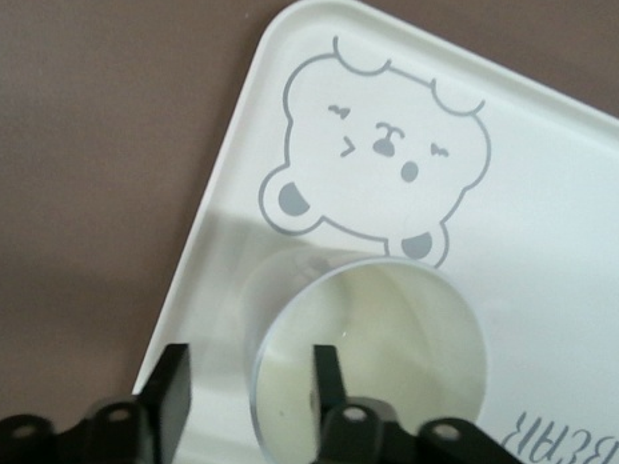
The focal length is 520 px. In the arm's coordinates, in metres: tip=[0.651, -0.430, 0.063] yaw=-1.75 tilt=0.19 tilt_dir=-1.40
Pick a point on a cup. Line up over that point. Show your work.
Cup: at (370, 351)
Where the gripper would land: (249, 391)
Offset right in the picture ≈ 0.057 m
Offset up in the picture ≈ -0.006 m (measured in the arm's xy plane; from this camera angle, the point appears above the landing spot)
Picture right, in the arm's axes = (cos(yaw), sin(yaw)) = (cos(-1.75), sin(-1.75)) = (-0.178, -0.984)
Picture up, in the arm's axes = (-sin(yaw), cos(yaw)) = (0.984, -0.178)
Move = offset right * picture right + offset up * picture up = 0.057 * (-0.178, -0.984) + (-0.006) * (0.984, -0.178) = (-0.016, -0.055) m
Goal = tip + move = (0.651, -0.430) + (-0.016, -0.055) = (0.635, -0.485) m
Distance to move = sqrt((-0.016)^2 + (-0.055)^2) = 0.057 m
Lined up already (within 0.02 m)? 0.057 >= 0.02, so no
